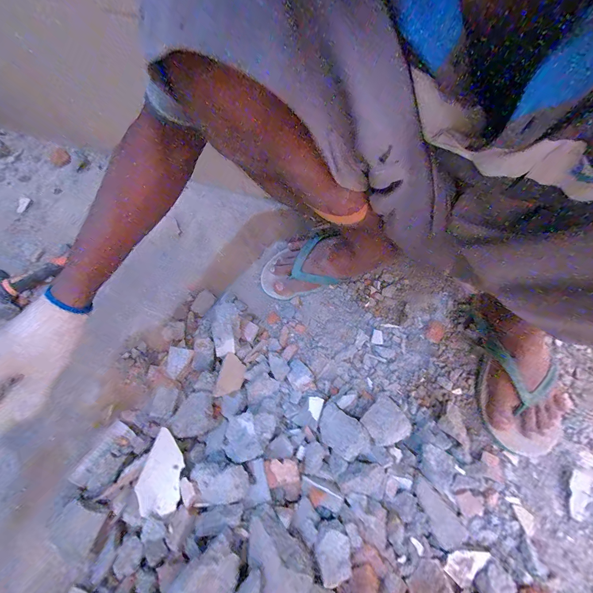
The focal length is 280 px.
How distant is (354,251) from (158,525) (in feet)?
1.658

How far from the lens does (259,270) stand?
562 millimetres

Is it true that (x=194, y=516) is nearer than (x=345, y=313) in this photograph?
Yes

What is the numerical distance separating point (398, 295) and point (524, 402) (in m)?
0.243

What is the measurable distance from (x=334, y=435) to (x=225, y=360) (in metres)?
0.199

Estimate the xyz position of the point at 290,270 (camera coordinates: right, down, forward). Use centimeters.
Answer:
(-1.2, -5.0, 53.6)

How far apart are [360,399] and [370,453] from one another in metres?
0.079

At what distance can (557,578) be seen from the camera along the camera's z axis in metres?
0.337

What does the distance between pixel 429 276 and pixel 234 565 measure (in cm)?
51.5

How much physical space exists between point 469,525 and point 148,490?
0.410 m

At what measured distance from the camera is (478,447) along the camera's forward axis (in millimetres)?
399

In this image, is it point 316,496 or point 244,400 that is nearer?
point 316,496

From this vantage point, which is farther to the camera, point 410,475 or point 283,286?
point 283,286

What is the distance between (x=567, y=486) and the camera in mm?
381

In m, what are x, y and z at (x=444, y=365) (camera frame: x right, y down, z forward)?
(0.251, 0.116, 0.467)

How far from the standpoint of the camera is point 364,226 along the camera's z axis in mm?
547

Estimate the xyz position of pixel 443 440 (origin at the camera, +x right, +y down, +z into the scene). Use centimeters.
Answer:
(21.0, 20.7, 39.6)

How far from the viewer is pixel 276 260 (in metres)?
0.542

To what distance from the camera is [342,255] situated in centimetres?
54.3

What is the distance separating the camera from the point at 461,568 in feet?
1.090

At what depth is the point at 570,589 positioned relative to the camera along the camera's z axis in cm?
33.3
